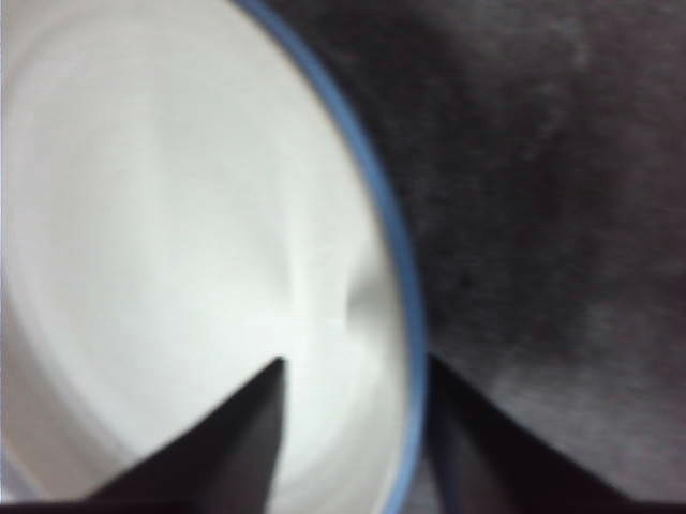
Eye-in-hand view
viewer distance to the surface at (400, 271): 13cm
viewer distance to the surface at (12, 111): 17cm
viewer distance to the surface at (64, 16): 14cm
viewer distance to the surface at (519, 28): 10cm
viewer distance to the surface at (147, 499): 7cm
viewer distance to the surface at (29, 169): 17cm
